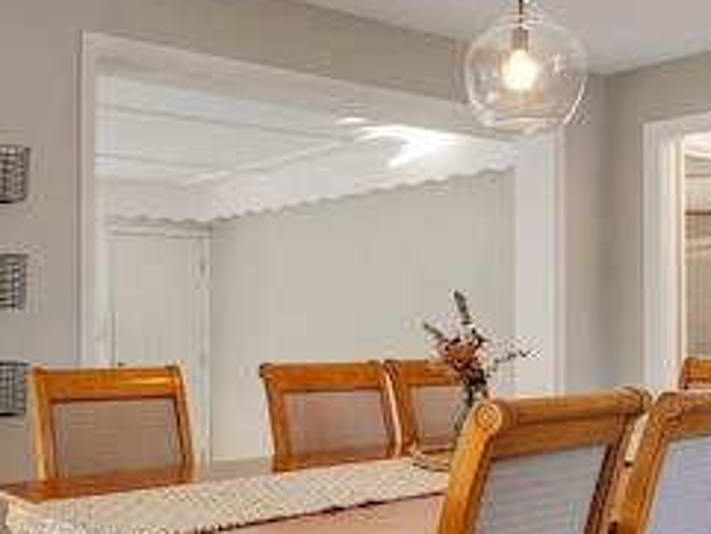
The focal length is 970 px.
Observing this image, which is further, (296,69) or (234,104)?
(234,104)

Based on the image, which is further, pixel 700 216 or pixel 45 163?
pixel 700 216

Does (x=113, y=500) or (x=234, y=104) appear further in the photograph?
(x=234, y=104)

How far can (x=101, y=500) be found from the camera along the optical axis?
2032 millimetres

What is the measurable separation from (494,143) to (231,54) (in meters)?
2.10

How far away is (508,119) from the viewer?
2.76m

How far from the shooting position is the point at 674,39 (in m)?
4.67

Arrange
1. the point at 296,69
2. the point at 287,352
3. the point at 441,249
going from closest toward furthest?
the point at 296,69 → the point at 441,249 → the point at 287,352

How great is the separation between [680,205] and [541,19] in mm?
2693

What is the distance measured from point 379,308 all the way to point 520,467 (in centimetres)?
491

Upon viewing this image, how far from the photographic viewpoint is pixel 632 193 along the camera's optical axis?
16.9 ft

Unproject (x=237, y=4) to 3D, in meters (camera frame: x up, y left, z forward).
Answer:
(1.01, 0.47, 3.80)

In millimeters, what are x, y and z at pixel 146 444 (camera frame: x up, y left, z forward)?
(-493, 584, 2618)

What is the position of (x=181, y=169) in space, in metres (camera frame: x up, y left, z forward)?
(0.71, 1.29, 7.09)

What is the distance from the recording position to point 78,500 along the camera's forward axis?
6.64ft

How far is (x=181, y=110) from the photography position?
17.3 ft

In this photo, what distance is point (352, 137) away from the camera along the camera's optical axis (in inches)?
240

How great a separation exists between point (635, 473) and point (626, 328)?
11.2ft

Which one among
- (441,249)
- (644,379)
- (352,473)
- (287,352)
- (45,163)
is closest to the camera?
(352,473)

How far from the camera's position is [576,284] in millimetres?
5087

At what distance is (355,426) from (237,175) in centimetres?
460

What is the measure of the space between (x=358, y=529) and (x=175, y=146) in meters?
4.67

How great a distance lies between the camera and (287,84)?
3976mm
